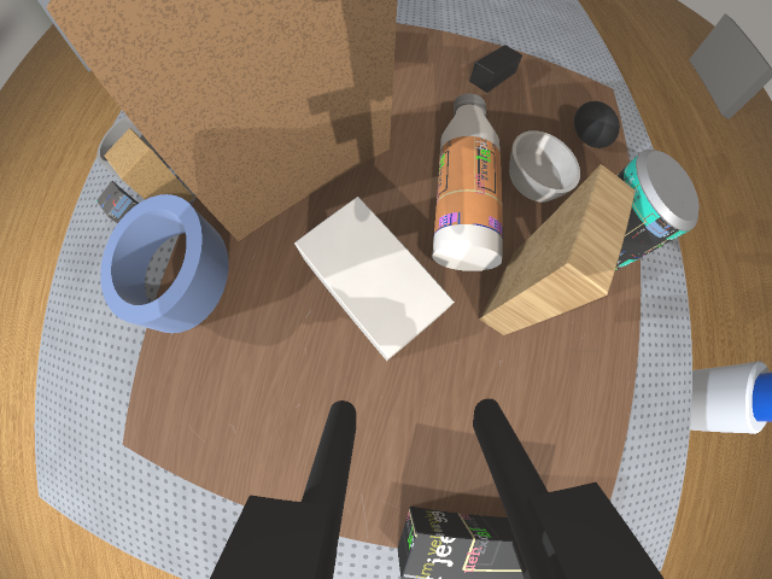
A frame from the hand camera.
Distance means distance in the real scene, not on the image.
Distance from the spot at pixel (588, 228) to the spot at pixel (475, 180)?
11.0 centimetres
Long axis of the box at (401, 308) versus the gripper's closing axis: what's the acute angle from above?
50°
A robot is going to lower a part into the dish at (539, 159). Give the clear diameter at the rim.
6.0 centimetres
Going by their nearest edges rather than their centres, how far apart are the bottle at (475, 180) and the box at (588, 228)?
0.9 centimetres
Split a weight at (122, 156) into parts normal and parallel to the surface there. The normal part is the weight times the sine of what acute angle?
90°
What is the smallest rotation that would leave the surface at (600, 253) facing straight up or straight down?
0°
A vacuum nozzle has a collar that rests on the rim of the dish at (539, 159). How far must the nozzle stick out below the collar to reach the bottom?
2.3 centimetres
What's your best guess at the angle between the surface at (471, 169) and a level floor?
12°
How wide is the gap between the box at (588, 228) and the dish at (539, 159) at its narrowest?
5.0 centimetres
